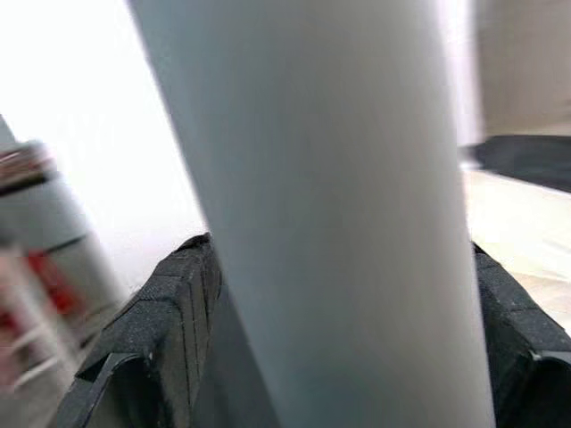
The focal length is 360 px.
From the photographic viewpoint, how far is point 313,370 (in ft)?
0.196

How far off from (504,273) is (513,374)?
20 millimetres

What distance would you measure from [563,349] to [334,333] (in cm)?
3.8

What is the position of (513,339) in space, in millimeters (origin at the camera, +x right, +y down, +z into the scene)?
(39, 22, 62)

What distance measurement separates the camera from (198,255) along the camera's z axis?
0.082 meters

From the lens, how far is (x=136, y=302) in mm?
67

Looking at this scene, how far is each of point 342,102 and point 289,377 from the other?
0.045 meters

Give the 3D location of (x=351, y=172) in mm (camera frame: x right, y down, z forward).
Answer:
(9, -5, 47)

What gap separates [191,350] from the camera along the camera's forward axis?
72 millimetres

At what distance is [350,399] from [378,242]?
0.028 meters

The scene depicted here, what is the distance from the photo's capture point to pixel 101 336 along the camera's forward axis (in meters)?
0.062

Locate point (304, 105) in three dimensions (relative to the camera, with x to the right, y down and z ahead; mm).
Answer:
(2, -14, 46)

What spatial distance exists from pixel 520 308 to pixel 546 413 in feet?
0.054

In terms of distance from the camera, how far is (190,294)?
7.3 centimetres

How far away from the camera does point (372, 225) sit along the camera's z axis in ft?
0.164

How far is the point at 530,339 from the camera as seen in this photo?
6.0 cm

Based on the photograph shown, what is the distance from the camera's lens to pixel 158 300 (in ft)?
0.223
